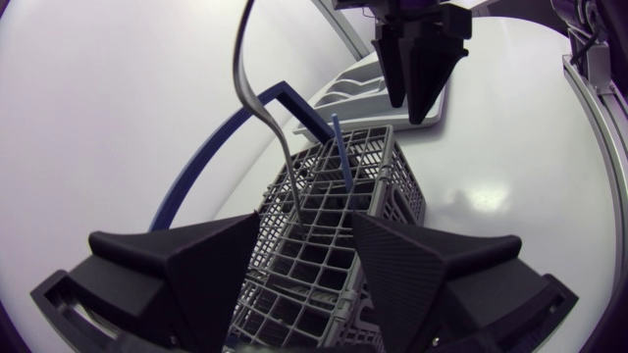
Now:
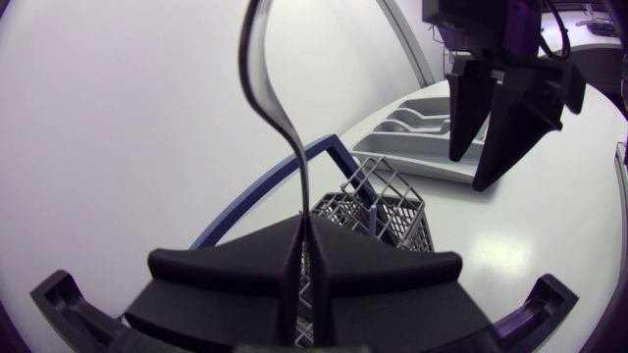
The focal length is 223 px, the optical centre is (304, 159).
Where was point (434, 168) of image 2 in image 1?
[382, 120]
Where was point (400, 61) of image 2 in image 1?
[334, 42]
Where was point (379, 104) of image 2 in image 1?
[319, 84]
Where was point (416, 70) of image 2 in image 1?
[350, 46]
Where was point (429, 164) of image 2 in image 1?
[373, 118]
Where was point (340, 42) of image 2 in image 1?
[271, 35]
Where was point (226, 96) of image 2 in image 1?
[170, 108]
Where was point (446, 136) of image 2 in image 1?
[385, 91]
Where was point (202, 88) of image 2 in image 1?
[146, 105]
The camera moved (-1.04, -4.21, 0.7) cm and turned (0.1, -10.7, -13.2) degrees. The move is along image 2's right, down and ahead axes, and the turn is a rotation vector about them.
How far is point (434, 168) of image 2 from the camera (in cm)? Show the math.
Same point in image 1: (382, 120)
Lens distortion: too large to triangulate
Depth ≈ 32.7 cm
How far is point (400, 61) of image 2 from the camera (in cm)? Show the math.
Same point in image 1: (334, 42)
Lens distortion: too large to triangulate
Depth ≈ 104.6 cm
